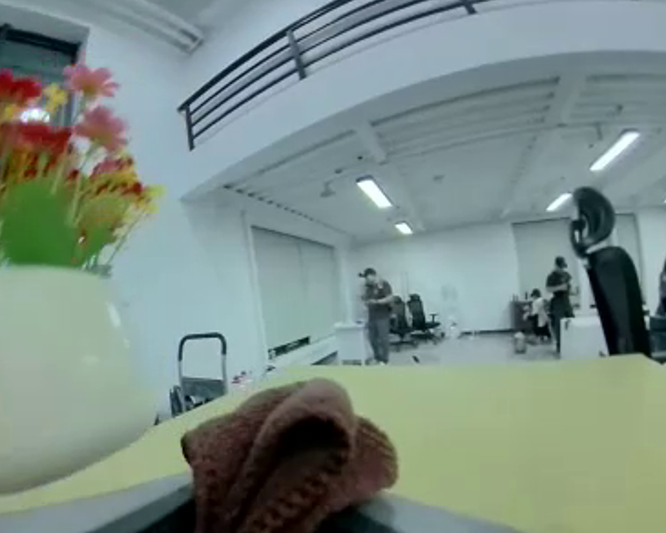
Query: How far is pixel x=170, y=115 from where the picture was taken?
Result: Approximately 2.968 m.
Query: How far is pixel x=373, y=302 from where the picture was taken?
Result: Approximately 4.703 m.
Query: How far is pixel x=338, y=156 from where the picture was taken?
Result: Approximately 3.385 m.
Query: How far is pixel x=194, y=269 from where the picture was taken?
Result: Approximately 2.919 m.
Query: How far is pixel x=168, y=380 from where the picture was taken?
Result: Approximately 2.257 m.
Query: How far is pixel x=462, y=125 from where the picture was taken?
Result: Approximately 2.992 m.
